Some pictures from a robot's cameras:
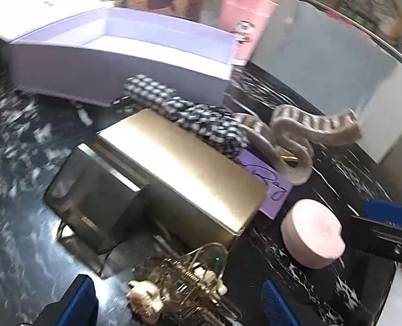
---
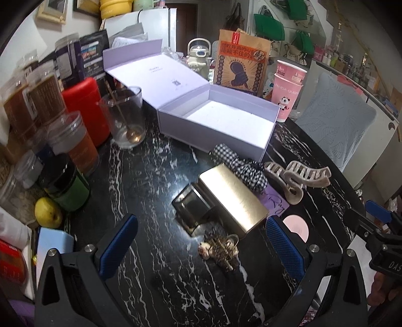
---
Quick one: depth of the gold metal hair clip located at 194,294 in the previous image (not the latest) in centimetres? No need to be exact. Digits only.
9
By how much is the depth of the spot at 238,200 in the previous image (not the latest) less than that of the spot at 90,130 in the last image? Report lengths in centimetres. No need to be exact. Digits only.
13
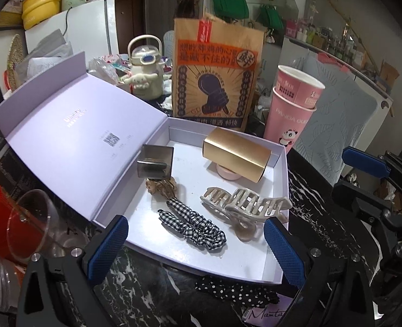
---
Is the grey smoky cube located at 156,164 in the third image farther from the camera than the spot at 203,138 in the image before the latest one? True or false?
false
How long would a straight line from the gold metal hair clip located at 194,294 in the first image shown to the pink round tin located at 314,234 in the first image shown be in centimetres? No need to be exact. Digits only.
10
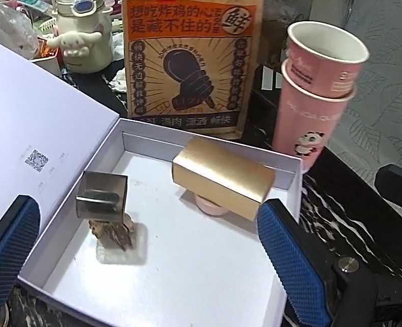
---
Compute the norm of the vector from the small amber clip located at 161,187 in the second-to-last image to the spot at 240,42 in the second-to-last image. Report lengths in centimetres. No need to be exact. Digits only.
27
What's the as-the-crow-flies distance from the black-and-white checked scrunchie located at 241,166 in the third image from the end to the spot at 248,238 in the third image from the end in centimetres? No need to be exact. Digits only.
10
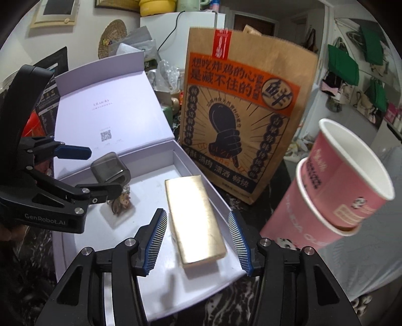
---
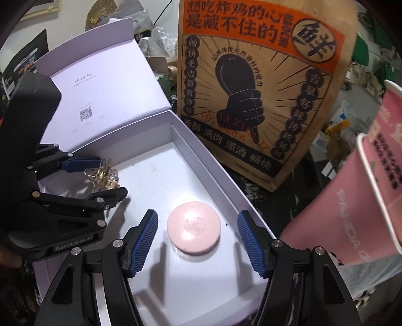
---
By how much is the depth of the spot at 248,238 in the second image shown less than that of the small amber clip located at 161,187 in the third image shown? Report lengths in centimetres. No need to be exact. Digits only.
5
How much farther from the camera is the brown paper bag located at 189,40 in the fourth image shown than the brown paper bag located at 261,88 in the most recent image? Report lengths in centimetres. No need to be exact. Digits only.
20
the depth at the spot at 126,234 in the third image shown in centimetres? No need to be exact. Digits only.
10
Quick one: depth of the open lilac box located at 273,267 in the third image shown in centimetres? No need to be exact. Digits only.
16
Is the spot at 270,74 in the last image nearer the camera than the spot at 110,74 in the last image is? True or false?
true
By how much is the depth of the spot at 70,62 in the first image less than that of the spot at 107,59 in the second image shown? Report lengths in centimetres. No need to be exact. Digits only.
7
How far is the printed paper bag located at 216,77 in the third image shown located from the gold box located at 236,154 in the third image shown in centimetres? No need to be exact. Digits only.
14
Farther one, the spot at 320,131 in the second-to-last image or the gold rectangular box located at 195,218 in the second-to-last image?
gold rectangular box located at 195,218 in the second-to-last image
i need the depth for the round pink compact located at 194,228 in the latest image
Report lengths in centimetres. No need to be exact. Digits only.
13
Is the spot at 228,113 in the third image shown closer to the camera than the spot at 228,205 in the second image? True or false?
false
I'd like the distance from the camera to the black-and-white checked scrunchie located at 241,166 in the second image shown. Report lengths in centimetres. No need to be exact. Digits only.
21
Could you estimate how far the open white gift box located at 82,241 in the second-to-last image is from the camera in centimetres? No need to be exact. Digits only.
17
